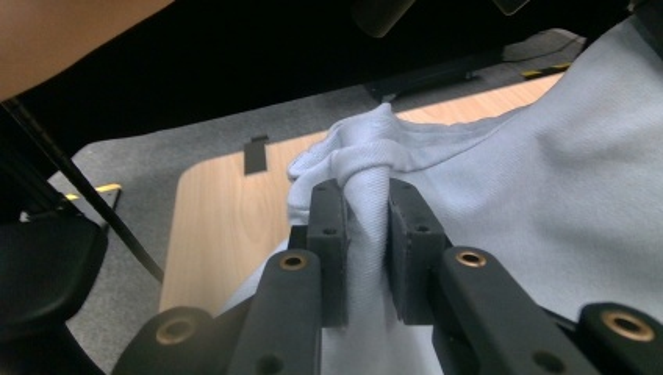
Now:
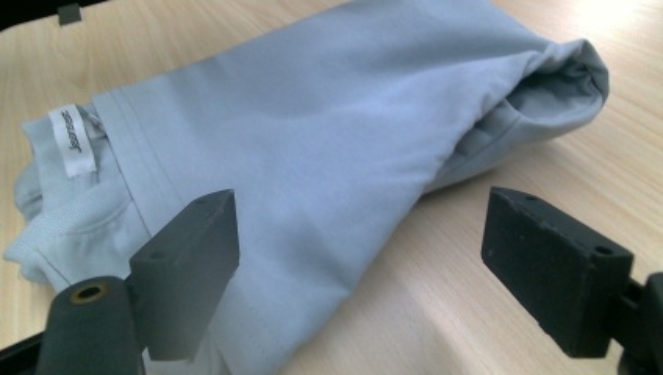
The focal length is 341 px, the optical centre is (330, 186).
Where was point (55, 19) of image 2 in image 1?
[240, 159]
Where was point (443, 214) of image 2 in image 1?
out of view
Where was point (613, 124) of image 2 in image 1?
out of view
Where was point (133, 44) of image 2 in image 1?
hidden
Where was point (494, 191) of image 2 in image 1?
on the gripper
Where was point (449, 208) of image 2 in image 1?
out of view
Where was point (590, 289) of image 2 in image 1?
on the gripper
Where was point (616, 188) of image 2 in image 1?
out of view
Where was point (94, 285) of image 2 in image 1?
on the gripper
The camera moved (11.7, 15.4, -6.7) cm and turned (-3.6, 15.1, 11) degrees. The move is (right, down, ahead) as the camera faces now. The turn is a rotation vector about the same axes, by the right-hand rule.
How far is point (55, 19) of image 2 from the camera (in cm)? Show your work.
Same point in image 1: (240, 159)
Lens distortion: small
Without the rotation = (240, 159) rotated by (3.6, -15.1, -11) degrees = (127, 162)
Shift in y = 162 - 19 = 143 px
Pixels from centre = 162 - 186 = -24 px
Depth = (focal length × move down - pixels from centre × move ahead) / shift = (341 × 15.4 - (-24) × (-6.7)) / 143 = (5251.4 - 160.8) / 143 = 5090.6 / 143 = 35.6 cm
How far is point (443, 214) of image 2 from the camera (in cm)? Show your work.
Same point in image 1: out of view, so can't triangulate
Depth ≈ 16.5 cm
